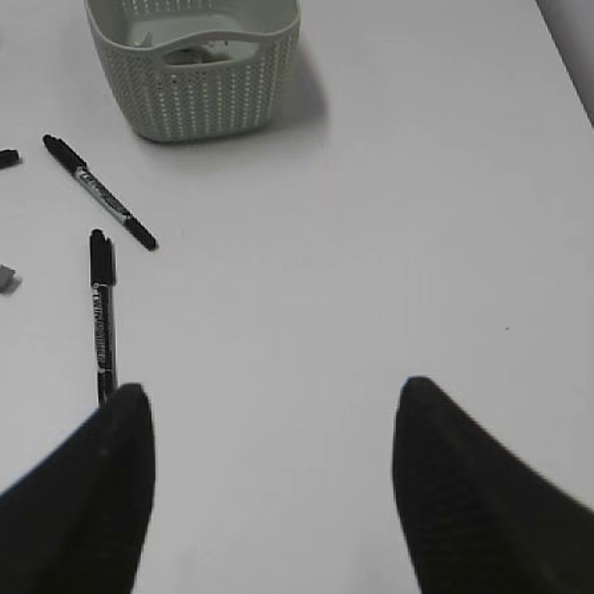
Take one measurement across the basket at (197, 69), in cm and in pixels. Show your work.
Real size ≈ 13.3 cm
Edge pixels: (104, 71), (289, 71)
Size in pixels = 289 − 104 = 185 px
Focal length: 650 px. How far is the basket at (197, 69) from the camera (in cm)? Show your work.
Distance from the camera = focal length × real size ÷ size in pixels = 650 × 13.3 ÷ 185 = 46.7 cm
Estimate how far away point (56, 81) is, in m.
0.556
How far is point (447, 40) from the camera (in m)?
0.608
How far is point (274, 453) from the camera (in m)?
0.362
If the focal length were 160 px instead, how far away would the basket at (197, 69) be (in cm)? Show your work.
Distance from the camera = focal length × real size ÷ size in pixels = 160 × 13.3 ÷ 185 = 11.5 cm
